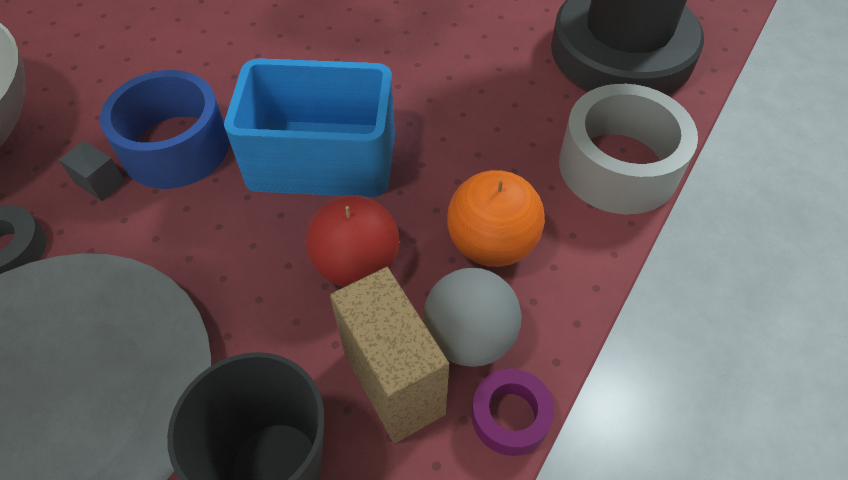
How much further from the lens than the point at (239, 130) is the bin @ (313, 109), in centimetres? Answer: about 8.1 centimeters
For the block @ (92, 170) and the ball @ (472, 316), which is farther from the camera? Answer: the block
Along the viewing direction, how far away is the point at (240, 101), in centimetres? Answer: about 52.0 centimeters
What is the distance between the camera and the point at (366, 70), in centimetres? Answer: about 54.1 centimeters
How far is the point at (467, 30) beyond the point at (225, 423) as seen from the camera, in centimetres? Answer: about 26.4 centimeters
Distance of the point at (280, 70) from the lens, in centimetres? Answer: about 54.7 centimeters
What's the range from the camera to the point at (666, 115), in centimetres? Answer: about 54.5 centimeters
